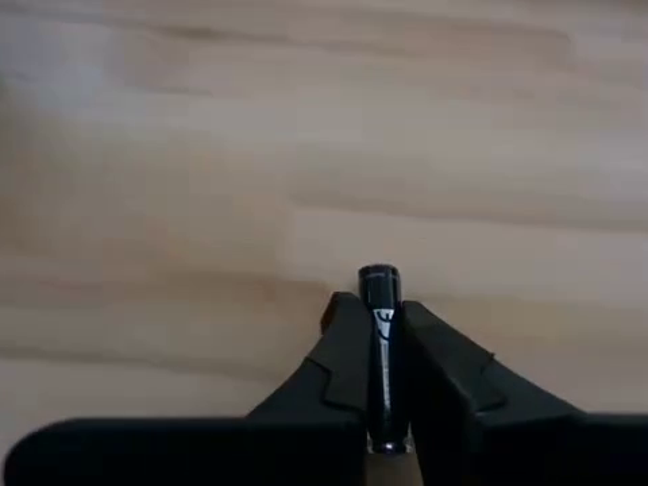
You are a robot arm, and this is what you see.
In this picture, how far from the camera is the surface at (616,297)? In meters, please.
0.108 m
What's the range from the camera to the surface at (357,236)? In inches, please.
4.3 in
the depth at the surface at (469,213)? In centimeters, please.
11.6 cm
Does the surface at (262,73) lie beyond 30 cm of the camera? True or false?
false
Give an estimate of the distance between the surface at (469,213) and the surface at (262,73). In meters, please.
0.074 m
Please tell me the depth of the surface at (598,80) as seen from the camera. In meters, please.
0.143 m
